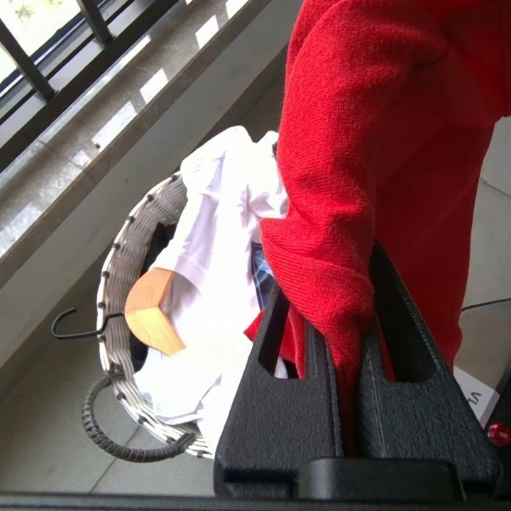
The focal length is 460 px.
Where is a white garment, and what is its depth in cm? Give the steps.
Position in the image: (188, 382)
Edges: (171, 424), (246, 132)
Apparent size = √((246 − 171)² + (424 − 132)²) = 301 px
Physical size ≈ 38.2 cm
Distance from the camera = focal length × physical size / apparent size = 460 × 38.2 / 301 = 58.4 cm
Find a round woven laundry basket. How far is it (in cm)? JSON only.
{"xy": [157, 211], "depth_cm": 64.5}
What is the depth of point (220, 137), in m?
0.620
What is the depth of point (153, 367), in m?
0.566
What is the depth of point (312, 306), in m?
0.087
